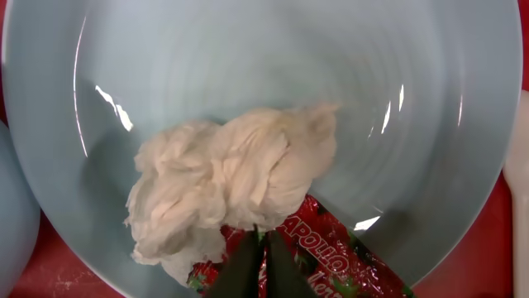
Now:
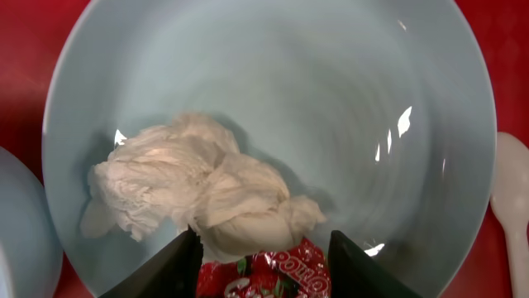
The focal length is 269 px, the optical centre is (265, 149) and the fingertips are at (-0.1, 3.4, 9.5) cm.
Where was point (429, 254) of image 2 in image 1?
[431, 223]
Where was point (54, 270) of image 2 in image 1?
[27, 227]
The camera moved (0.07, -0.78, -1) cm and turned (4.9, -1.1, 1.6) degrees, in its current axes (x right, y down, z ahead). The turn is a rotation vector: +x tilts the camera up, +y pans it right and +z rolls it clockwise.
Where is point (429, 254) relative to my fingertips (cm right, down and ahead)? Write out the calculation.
In image 1: (431, 223)
Lens distortion: small
Without the rotation = (431, 223) rotated by (-4.9, 1.1, -1.6) degrees = (445, 245)
Parallax in x = 445 - 429 = 16 px
Pixels from centre = 445 - 265 = 180 px
Depth = (focal length · move right - pixels from centre · move ahead) / parallax = (269 · 0.07 - 180 · (-1)) / 16 = (18.83 - (-180)) / 16 = 198.83 / 16 = 12.4 cm
Right of the camera ≈ 7.7 cm
Down from the camera ≈ 4.9 cm
Offset = (right, down, depth) - fingertips = (7.7, 4.9, 12.4) - (-0.1, 3.4, 9.5) = (7.8, 1.5, 2.9) cm
Would the fingertips close on that exact spot? no
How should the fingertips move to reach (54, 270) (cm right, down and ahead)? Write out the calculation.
In image 1: (27, 227)
Lens distortion: small
Without the rotation = (27, 227) rotated by (-4.9, 1.1, -1.6) degrees = (32, 258)
Parallax in x = 32 - 54 = -22 px
Pixels from centre = 32 - 265 = -233 px
Depth = (focal length · move right - pixels from centre · move ahead) / parallax = (269 · 0.07 - (-233) · (-1)) / (-22) = (18.83 - 233) / (-22) = -214.17 / (-22) = 9.7 cm
Right of the camera = (x - centre x) · depth / focal length = (54 - 265) · 9.7 / 269 = -7.6 cm
Down from the camera = (y - centre y) · depth / focal length = (270 - 149) · 9.7 / 269 = 4.4 cm
Offset = (right, down, depth) - fingertips = (-7.6, 4.4, 9.7) - (-0.1, 3.4, 9.5) = (-7.5, 1.0, 0.2) cm
Would the fingertips close on that exact spot? no
